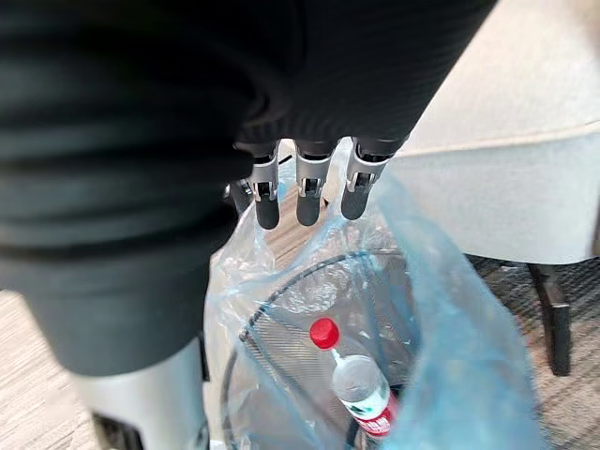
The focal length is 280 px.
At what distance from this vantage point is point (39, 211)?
0.143 feet

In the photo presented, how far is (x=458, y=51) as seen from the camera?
0.212 feet

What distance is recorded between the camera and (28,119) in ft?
0.126

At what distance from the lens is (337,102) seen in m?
0.070

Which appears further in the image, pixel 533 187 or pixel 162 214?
pixel 533 187

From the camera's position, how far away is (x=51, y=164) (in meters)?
0.041

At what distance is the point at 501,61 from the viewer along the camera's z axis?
8.18 inches

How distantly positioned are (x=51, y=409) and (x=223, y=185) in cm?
99.3

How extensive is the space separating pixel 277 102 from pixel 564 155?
0.820 ft

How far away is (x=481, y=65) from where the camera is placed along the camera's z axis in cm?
21.8

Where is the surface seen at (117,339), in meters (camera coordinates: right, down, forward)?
(-0.034, 0.021, 0.056)

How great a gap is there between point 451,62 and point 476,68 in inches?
8.22

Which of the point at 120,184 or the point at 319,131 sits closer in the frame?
the point at 120,184

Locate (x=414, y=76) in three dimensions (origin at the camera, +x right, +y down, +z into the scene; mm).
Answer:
(29, -38, 67)

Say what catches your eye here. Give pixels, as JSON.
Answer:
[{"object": "small wire bin", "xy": [273, 352]}]

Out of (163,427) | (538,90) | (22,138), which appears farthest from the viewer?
(538,90)

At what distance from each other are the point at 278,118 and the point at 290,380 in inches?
12.31

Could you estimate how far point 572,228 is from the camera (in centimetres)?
23.5
